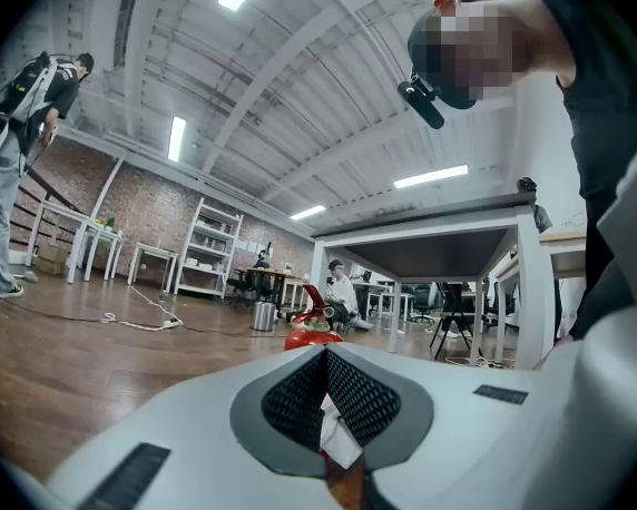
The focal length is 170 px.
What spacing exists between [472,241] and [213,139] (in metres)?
4.113

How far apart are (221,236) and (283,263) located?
2.156 meters

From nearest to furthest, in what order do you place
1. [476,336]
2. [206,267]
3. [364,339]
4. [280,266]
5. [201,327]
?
[476,336]
[201,327]
[364,339]
[206,267]
[280,266]

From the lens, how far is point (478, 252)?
590mm

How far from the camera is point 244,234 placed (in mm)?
4413

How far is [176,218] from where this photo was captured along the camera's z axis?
10.327 feet

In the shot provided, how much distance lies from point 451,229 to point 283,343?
1.499 meters

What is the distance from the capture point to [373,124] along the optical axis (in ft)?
7.067

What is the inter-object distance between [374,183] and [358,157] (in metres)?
0.857

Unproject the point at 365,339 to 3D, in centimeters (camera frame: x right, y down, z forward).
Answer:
(59.6, 107.4, 194.5)

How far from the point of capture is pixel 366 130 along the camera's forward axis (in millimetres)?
2233

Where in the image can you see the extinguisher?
(309, 332)

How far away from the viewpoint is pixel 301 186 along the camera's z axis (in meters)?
4.134

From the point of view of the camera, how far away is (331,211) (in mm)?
4976

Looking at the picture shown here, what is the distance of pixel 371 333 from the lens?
230.6 cm

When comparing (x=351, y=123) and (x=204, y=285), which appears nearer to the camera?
(x=351, y=123)

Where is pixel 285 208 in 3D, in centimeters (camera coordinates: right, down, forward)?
(-104.3, -146.4, 518.1)

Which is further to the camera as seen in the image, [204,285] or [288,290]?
[288,290]
